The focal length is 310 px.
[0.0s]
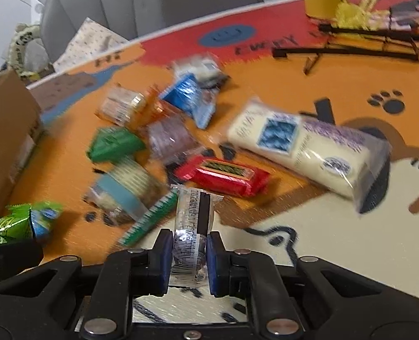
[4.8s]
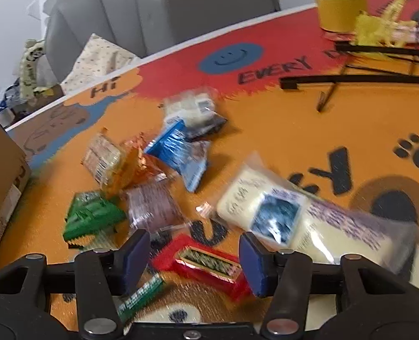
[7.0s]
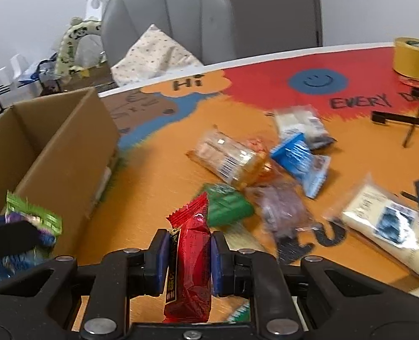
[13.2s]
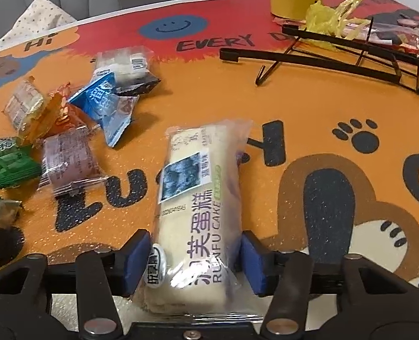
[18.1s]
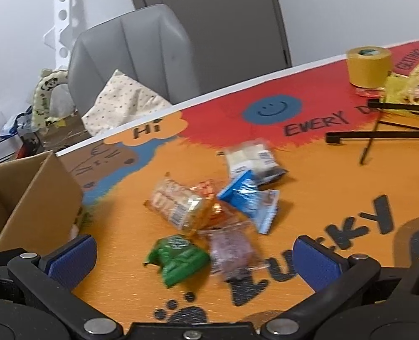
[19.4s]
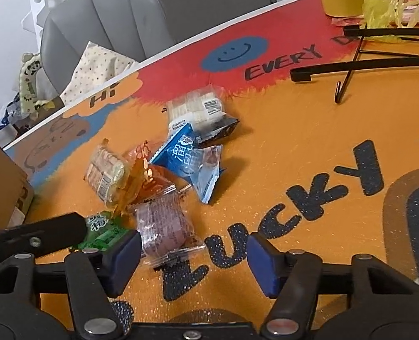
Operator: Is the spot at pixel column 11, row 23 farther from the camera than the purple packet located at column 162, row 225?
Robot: yes
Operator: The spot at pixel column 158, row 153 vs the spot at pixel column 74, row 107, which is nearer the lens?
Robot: spot at pixel column 158, row 153
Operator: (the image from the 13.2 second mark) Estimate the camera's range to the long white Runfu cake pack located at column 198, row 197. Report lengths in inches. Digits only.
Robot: 5.6
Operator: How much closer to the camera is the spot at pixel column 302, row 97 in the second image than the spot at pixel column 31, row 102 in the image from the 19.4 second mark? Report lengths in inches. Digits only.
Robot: 48.3
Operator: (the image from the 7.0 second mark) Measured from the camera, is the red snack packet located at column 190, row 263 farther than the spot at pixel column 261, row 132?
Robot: no
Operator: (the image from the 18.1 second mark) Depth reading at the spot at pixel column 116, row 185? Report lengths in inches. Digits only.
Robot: 17.0
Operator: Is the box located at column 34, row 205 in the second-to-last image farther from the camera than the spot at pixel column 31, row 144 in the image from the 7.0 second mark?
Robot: no
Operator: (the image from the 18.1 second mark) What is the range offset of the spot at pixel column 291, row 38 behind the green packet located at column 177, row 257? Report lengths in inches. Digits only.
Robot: 61.8
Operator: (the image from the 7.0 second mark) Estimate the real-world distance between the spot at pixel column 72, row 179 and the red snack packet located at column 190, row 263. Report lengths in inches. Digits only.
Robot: 8.0
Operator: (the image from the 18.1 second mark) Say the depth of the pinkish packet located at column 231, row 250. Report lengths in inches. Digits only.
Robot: 10.3
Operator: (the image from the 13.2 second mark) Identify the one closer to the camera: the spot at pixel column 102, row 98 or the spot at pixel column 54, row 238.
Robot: spot at pixel column 54, row 238
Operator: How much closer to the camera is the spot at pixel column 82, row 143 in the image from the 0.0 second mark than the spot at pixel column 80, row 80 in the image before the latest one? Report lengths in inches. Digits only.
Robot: 26.1
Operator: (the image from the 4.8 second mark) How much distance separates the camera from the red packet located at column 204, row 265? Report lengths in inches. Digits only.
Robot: 7.2
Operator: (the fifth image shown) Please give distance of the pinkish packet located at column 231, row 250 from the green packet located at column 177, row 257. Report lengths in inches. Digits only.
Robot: 1.8
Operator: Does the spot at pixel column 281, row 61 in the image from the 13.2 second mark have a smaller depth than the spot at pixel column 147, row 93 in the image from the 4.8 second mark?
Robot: yes
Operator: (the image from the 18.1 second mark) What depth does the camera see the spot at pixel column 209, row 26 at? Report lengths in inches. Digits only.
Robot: 71.9
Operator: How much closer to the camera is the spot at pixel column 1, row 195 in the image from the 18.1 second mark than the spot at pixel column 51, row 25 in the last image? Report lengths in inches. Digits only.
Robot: 20.0
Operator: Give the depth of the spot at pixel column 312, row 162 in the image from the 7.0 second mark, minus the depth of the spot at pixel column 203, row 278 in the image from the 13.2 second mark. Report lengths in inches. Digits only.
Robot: 6.8
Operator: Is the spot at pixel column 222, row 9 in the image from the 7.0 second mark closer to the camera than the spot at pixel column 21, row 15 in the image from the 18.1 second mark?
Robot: yes
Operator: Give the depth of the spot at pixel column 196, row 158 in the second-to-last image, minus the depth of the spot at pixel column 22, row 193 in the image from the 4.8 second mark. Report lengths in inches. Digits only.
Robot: 3.3
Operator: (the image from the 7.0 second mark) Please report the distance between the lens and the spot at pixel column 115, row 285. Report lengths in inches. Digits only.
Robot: 2.9
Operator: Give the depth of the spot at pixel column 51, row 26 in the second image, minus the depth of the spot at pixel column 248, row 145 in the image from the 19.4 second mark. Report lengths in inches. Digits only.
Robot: 25.5
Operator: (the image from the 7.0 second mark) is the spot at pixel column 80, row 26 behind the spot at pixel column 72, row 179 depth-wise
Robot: yes
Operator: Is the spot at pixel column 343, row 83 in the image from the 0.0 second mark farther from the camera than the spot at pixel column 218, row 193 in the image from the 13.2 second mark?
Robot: yes
